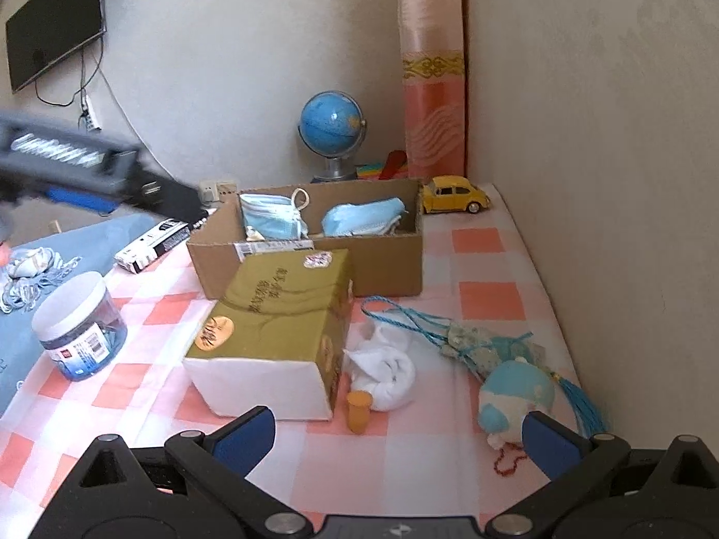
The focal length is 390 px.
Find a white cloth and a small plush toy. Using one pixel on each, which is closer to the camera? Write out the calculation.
White cloth: at (380, 368), depth ~ 24.2 cm
Small plush toy: at (517, 389), depth ~ 21.0 cm
Comparison: 21.0 < 24.2
Answer: small plush toy
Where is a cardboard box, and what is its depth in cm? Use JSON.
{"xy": [386, 264], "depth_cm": 32.7}
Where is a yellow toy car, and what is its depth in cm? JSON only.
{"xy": [446, 193], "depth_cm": 47.5}
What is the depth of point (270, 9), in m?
0.902
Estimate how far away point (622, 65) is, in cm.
16.4
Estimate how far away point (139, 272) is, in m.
0.439
